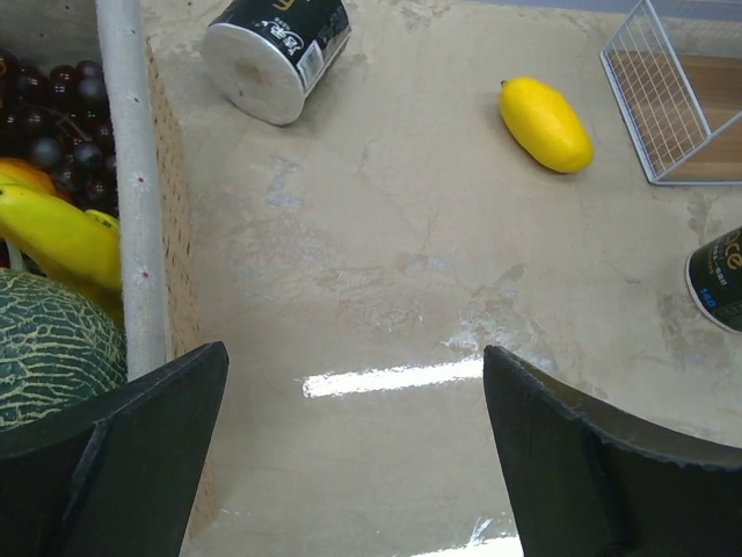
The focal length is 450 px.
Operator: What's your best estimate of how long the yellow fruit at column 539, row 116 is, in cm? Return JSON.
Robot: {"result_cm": 12.3}
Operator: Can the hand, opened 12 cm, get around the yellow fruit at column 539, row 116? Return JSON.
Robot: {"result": true}
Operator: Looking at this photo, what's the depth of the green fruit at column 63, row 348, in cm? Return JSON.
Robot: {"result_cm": 17.0}
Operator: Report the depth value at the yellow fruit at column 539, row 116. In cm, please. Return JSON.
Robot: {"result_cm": 45.2}
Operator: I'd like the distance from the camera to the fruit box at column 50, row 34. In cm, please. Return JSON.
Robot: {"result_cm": 30.8}
